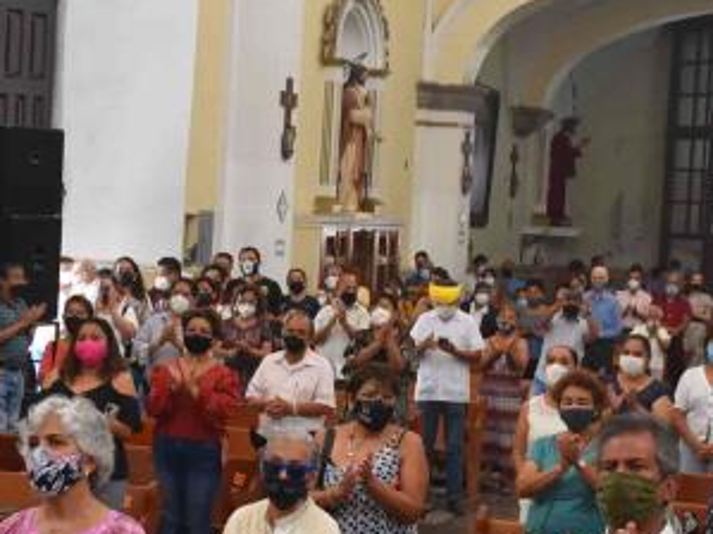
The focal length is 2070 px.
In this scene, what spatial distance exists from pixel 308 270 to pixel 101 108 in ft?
9.60

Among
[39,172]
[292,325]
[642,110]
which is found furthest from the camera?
[642,110]

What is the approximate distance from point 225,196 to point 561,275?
9.83 m

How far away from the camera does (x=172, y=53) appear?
18.1 m

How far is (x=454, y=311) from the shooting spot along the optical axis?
13.6 metres

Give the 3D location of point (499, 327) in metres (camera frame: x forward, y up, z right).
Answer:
(16.89, -0.50, 1.17)

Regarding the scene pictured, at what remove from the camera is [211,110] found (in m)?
18.6

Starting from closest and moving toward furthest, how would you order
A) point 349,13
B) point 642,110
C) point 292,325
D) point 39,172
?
1. point 292,325
2. point 39,172
3. point 349,13
4. point 642,110

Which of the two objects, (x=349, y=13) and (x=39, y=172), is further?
(x=349, y=13)

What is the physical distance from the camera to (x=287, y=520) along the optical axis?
568cm

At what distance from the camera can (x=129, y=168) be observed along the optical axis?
18.2m

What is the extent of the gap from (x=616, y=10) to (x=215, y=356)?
16976 millimetres

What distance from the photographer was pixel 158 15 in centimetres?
1793

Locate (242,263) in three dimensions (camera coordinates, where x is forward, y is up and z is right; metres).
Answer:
(17.34, 0.03, -0.96)

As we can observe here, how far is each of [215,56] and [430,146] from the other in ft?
17.3

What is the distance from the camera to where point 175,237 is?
18.1 metres

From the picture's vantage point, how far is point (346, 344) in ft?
49.4

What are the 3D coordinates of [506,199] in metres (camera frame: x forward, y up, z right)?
(27.18, 0.89, 1.97)

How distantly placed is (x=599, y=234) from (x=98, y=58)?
13656 millimetres

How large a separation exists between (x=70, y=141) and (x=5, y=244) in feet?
16.4

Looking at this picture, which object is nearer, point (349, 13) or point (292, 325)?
point (292, 325)

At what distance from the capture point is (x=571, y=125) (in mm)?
29534
